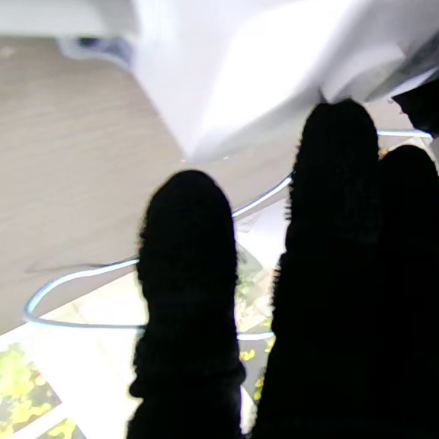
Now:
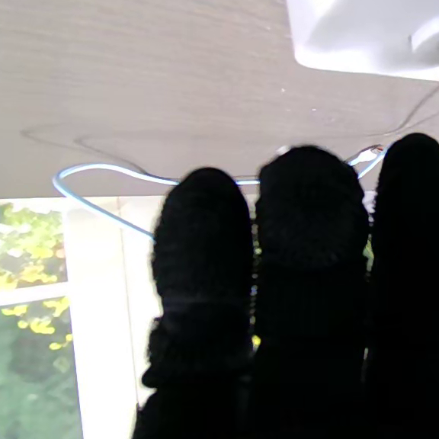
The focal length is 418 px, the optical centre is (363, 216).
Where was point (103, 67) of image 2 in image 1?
out of view
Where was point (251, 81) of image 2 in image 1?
[156, 172]
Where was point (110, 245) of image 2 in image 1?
[87, 347]
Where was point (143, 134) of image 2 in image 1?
[67, 257]
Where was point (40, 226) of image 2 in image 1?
[5, 365]
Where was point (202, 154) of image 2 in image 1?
hidden
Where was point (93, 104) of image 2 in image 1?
out of view
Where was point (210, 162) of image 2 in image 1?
hidden
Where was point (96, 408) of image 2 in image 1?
out of view
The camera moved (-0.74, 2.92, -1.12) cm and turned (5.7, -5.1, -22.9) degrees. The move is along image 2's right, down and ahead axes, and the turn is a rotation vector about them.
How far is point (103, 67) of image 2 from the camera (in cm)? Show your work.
In image 1: out of view, so can't triangulate
Depth ≈ 14.6 cm
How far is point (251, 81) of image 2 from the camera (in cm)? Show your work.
In image 1: (156, 172)
Lens distortion: small
Corrected for the turn = (156, 172) rotated by (-5.7, 5.1, 22.9) degrees = (225, 148)
Shift in y = 148 - 81 = 67 px
Pixels from centre = 148 - 216 = -68 px
Depth = (focal length · move down - pixels from centre · move ahead) / shift = (418 · 2.92 - (-68) · (-1.12)) / 67 = (1220.56 - 76.16) / 67 = 1144.4 / 67 = 17.1 cm
